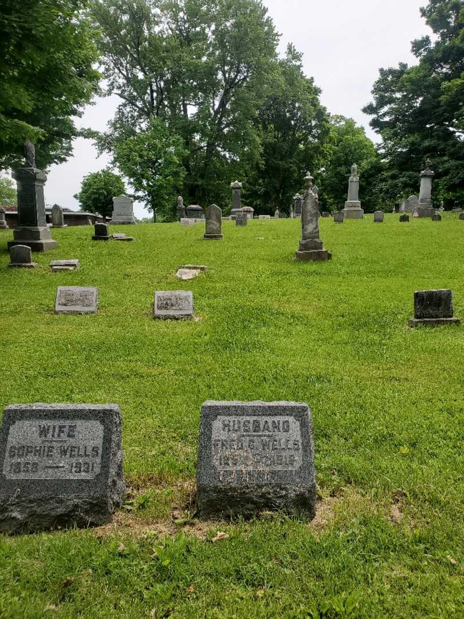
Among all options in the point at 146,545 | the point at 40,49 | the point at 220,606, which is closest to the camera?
the point at 220,606

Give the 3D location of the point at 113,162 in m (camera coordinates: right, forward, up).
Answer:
(-9.73, 38.50, 12.03)

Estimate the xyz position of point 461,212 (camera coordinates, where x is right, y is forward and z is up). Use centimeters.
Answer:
(1275, 2608, 535)

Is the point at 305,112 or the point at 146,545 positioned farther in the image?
the point at 305,112

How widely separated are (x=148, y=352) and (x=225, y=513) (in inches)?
165

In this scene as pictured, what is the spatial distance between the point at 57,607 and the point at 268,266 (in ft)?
38.3

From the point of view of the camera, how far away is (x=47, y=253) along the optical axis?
53.7 ft

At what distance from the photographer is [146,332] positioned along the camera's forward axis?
28.2 ft

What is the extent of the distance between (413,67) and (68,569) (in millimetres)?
42354

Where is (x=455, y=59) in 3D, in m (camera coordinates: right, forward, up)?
(16.96, 35.75, 18.96)

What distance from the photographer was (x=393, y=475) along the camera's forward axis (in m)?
4.05

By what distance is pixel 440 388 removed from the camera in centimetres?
586

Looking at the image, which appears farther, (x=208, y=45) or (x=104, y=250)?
(x=208, y=45)

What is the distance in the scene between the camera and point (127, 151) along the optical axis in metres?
34.0

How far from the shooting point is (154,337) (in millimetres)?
8281

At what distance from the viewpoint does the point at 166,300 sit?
981cm

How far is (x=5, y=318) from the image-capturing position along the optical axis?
9.48 metres

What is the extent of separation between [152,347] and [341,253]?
9.52m

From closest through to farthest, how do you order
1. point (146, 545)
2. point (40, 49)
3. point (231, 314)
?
point (146, 545) < point (231, 314) < point (40, 49)

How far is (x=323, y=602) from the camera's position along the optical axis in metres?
2.76

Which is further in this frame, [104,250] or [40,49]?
[104,250]

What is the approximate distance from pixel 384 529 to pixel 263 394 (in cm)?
245

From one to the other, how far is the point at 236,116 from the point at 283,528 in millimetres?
38912
